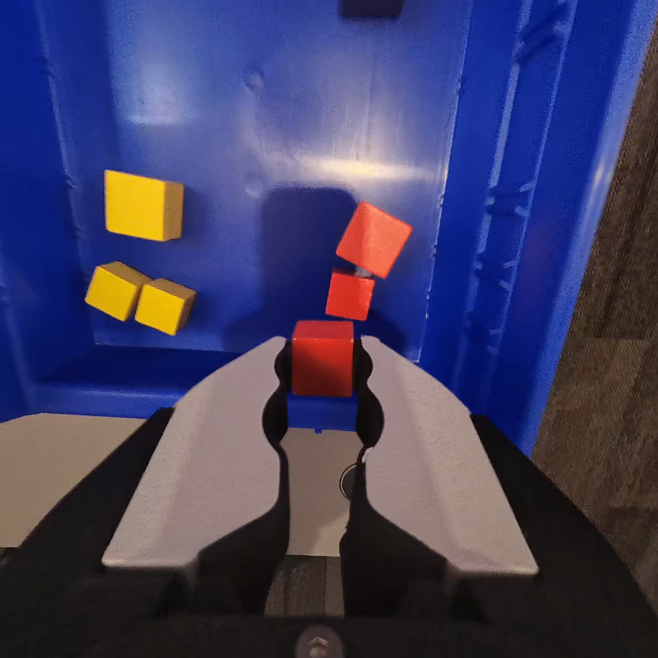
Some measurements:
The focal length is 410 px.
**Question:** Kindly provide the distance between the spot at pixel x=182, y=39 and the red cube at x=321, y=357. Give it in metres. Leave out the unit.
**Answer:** 0.159

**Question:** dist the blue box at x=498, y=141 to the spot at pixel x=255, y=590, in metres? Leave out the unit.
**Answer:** 0.230

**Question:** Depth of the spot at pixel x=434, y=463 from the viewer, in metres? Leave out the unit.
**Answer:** 0.079

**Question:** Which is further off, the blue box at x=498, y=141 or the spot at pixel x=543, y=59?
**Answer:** blue box at x=498, y=141

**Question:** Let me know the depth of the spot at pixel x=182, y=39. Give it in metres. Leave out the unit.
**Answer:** 0.189

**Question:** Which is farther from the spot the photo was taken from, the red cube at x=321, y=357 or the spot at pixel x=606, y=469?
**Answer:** spot at pixel x=606, y=469

